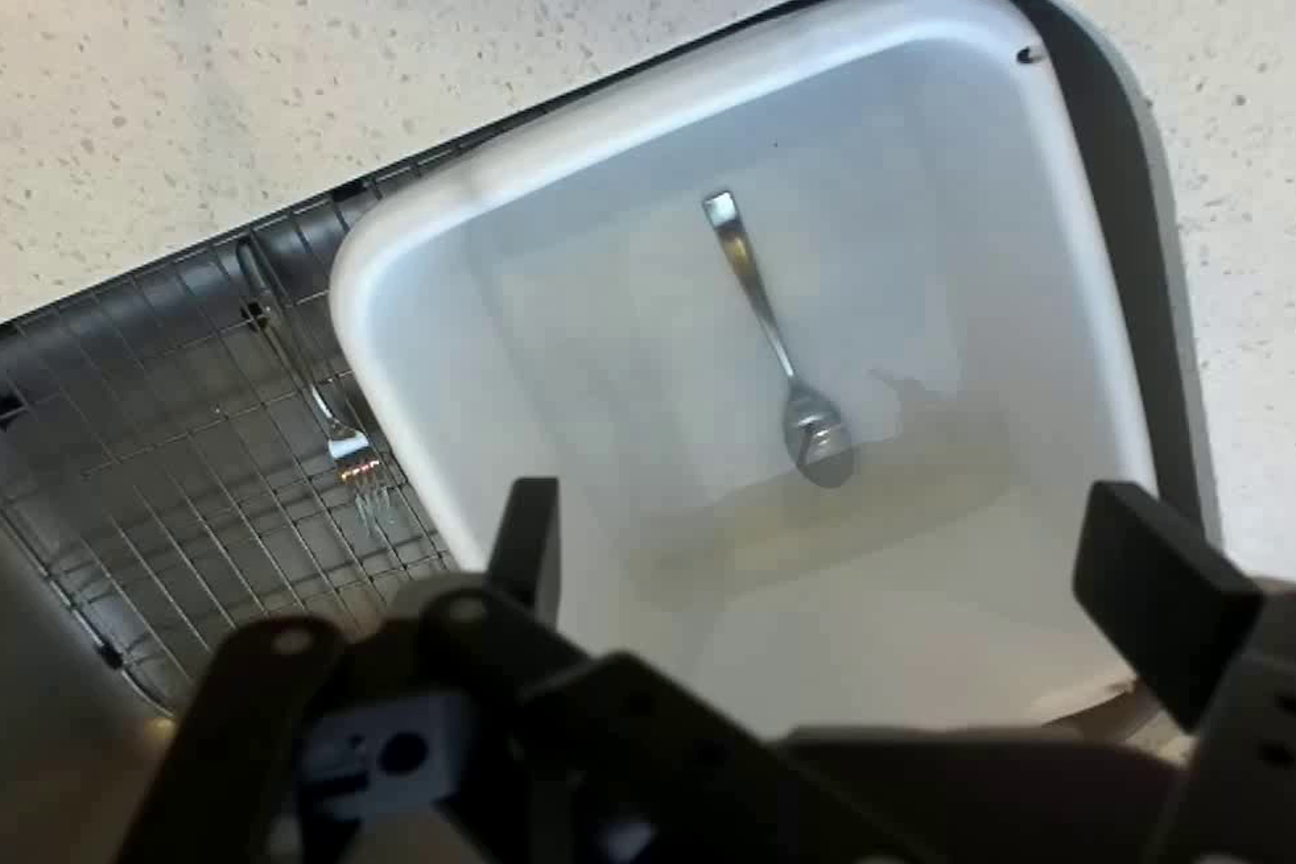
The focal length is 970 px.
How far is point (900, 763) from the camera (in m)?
0.09
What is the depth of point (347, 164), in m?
0.34
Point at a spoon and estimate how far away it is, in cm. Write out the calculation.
Pixel: (814, 426)
Edge pixels: (702, 207), (840, 485)
Apparent size = sqrt((840 - 702)^2 + (485 - 207)^2) = 310 px
Physical size: about 20.0 cm
Depth = focal length * physical size / apparent size = 970 * 20.0 / 310 = 62.6 cm
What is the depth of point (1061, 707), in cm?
49.3
